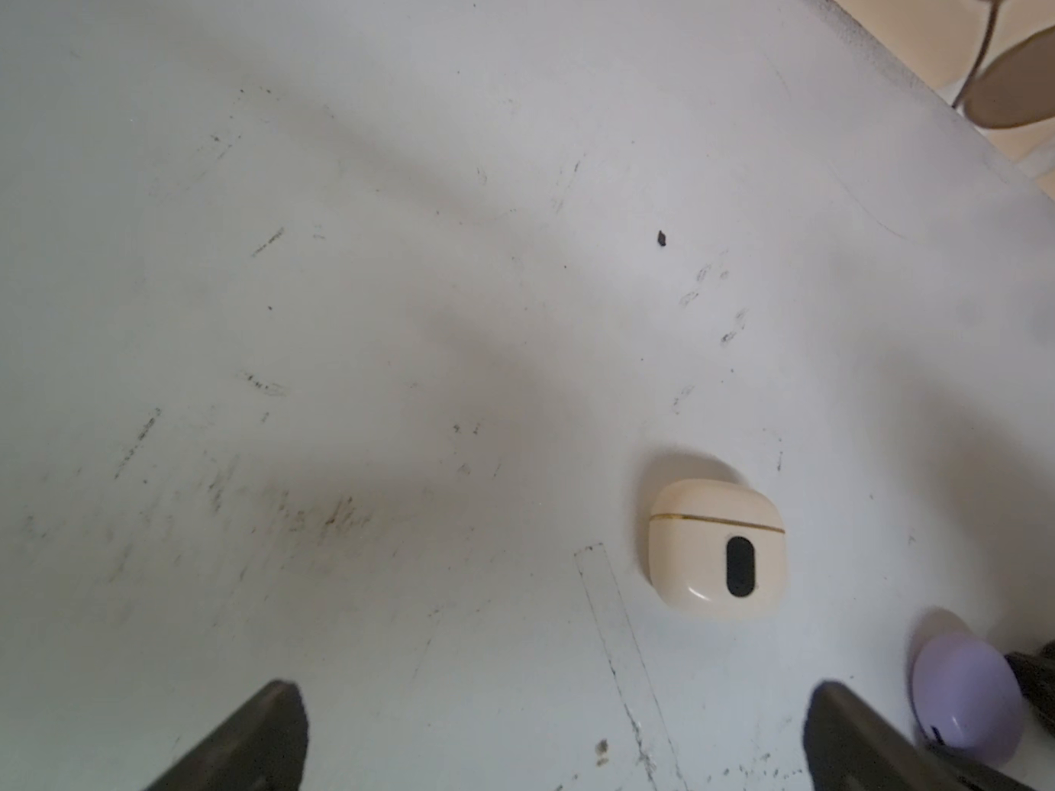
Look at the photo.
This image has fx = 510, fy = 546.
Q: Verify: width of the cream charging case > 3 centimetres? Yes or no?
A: Yes
